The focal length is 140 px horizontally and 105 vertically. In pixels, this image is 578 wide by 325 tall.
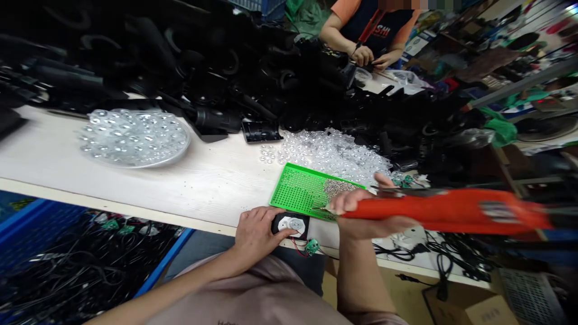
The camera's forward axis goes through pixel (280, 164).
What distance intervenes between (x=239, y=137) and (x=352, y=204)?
1.176 feet

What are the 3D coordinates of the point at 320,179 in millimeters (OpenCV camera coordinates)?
(115, 58, 411)

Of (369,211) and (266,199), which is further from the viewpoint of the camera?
(266,199)

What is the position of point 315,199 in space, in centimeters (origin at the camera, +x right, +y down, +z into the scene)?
(9.2, 12.2, 37.7)

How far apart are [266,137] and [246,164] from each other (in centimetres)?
13.3

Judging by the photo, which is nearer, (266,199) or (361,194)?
(361,194)

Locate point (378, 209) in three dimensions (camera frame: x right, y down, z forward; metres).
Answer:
(0.120, 0.074, 0.176)

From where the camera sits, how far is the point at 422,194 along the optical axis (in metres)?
0.145

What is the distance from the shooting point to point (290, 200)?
36.1 cm

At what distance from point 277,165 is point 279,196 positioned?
0.116m

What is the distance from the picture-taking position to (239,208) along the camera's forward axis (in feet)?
1.091

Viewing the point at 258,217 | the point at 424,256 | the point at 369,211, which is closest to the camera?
the point at 369,211

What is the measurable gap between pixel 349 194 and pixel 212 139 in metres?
0.352

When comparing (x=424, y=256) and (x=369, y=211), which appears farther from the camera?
(x=424, y=256)

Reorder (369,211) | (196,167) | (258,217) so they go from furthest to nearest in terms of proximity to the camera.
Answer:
(196,167) → (258,217) → (369,211)

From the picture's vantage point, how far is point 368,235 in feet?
0.583

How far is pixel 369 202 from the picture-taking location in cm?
19.3

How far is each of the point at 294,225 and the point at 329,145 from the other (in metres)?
0.287

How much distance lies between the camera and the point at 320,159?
0.430 meters

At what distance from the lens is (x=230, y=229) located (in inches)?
12.05

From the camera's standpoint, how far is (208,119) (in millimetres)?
339

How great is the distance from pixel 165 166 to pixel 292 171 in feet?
1.012

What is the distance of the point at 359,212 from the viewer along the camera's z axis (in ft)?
0.636
